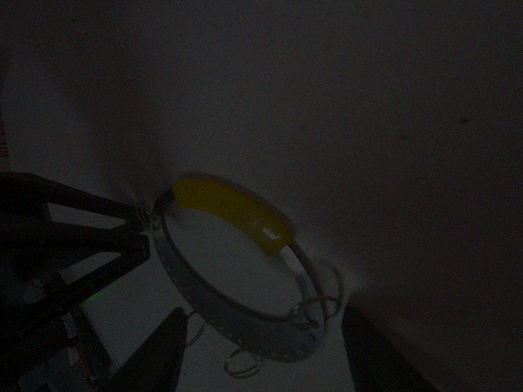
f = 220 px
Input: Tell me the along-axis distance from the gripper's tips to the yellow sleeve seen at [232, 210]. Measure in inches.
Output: 1.6
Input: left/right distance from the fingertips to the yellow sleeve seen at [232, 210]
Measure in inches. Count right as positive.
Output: -0.6
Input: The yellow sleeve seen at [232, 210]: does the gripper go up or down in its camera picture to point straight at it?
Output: up
